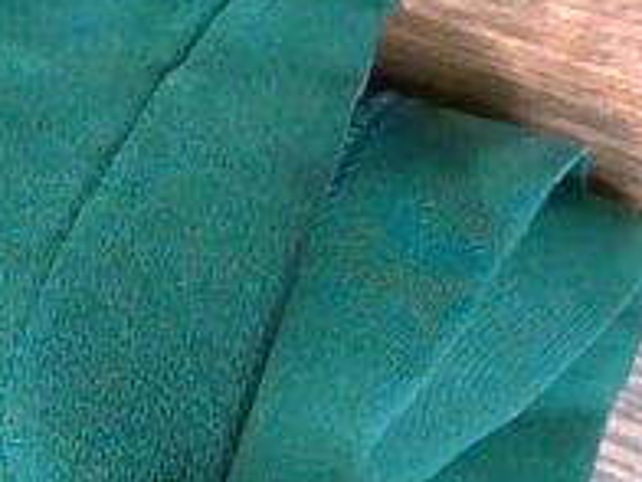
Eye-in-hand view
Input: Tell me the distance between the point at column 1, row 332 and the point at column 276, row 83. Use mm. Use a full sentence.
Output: The 3D distance between the point at column 1, row 332 and the point at column 276, row 83 comes to 49 mm.
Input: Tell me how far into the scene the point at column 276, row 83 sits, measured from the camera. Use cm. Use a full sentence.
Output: The camera sees the point at column 276, row 83 at a depth of 14.3 cm.
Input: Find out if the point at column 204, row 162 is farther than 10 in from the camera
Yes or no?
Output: no
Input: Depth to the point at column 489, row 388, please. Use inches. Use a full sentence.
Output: The estimated depth of the point at column 489, row 388 from the camera is 5.5 in.
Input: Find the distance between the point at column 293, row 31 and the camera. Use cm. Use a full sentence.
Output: The distance from the camera to the point at column 293, row 31 is 14.8 cm.
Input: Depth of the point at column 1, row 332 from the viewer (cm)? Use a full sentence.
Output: Looking through the camera, the point at column 1, row 332 is about 12.5 cm away.
